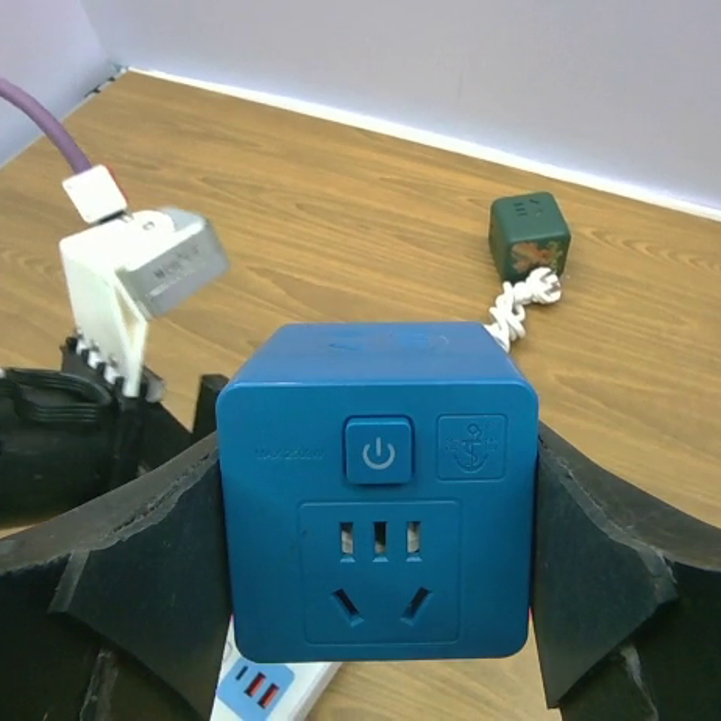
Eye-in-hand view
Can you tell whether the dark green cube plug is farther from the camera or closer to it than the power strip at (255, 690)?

farther

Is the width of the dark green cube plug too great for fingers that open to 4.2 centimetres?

yes

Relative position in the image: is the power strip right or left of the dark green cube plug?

left

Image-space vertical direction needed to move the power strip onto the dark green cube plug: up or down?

up

